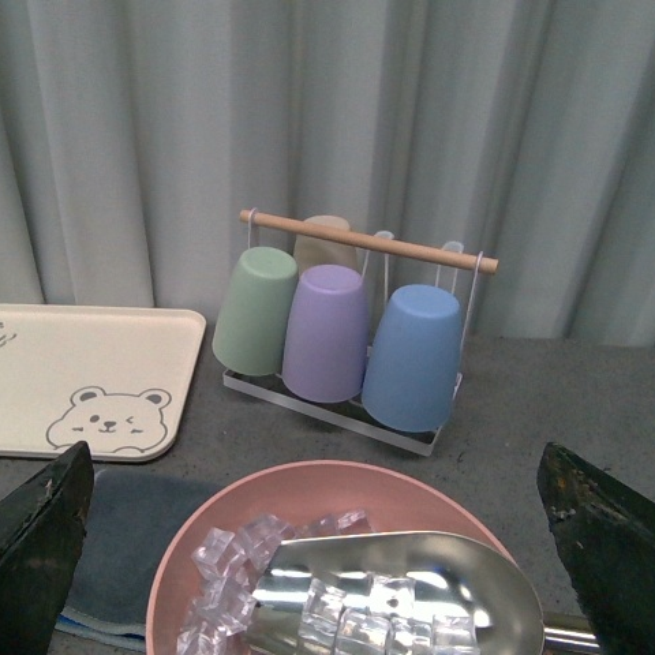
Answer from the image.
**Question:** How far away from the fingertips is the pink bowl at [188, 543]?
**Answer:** 9.5 in away.

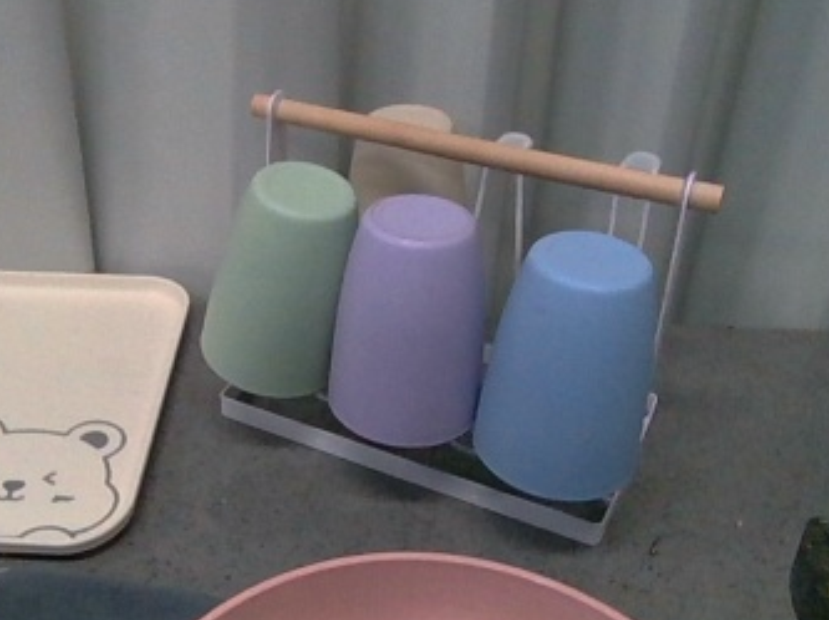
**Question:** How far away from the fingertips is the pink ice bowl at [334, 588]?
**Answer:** 10.4 in away.

